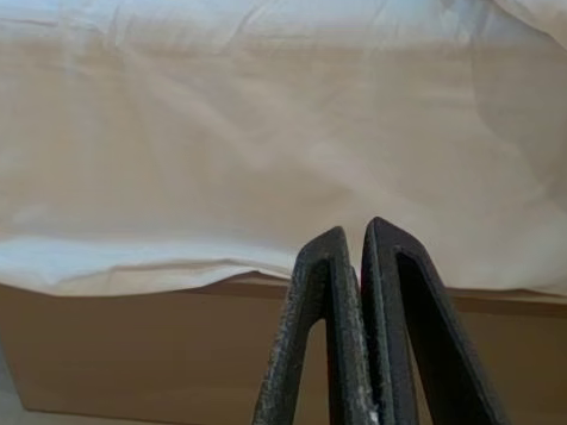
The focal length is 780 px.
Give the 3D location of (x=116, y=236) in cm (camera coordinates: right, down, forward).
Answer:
(-15.7, 2.3, 73.5)

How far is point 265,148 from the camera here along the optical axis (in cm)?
66.1

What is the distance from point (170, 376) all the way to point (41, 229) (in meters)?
0.27

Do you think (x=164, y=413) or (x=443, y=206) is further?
(x=164, y=413)

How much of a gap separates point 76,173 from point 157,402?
14.26 inches

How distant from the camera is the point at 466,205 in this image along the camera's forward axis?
65.6 cm

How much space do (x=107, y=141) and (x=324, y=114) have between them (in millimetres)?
196

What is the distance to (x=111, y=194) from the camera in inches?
28.38

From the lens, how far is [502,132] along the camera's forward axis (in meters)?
0.63

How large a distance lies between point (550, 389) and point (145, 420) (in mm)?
498

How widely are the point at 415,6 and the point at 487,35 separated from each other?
61 millimetres

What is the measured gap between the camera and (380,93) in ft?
2.07

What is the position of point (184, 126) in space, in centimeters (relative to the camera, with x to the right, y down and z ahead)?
(-8.4, -7.2, 67.0)

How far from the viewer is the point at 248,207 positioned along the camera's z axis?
691mm

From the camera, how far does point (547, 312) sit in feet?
2.25

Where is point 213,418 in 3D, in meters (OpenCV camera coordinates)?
(-0.086, 0.259, 0.958)

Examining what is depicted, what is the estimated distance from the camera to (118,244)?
0.73 m

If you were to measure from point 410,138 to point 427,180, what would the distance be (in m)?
0.04

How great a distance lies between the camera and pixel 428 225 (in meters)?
0.66
